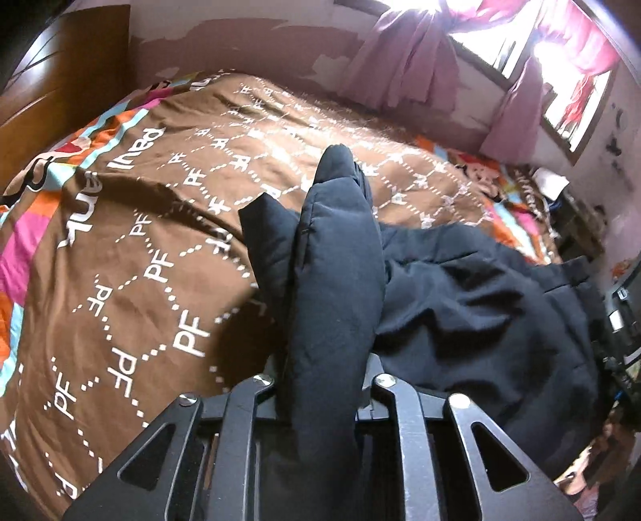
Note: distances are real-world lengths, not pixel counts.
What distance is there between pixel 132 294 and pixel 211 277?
7.7 centimetres

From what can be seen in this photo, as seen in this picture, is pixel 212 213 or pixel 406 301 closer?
pixel 406 301

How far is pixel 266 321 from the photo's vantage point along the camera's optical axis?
0.190m

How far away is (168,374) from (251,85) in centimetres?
70.7

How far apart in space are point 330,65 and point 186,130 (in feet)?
2.281

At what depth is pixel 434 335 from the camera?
125 millimetres

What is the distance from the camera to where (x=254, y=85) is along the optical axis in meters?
0.528

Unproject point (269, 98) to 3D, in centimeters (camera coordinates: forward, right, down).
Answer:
(53.6, -14.2, -46.0)

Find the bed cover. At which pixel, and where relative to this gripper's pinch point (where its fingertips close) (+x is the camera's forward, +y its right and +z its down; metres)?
[140, 249], offset (0.066, -0.181, -0.055)

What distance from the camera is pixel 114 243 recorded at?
0.648ft

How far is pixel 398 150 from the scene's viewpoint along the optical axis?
456 millimetres

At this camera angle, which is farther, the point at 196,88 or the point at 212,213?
the point at 196,88

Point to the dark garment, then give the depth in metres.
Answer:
(460,313), 0.132 metres

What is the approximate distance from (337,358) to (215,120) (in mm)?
567

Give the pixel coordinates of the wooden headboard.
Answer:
[60, 72]

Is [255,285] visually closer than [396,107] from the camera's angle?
Yes

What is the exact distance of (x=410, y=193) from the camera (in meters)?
0.397

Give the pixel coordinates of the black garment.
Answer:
(332, 280)

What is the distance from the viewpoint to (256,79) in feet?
1.784

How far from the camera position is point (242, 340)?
175mm

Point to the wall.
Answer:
(240,40)

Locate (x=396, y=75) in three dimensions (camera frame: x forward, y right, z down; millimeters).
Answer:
(662, 275, -708)
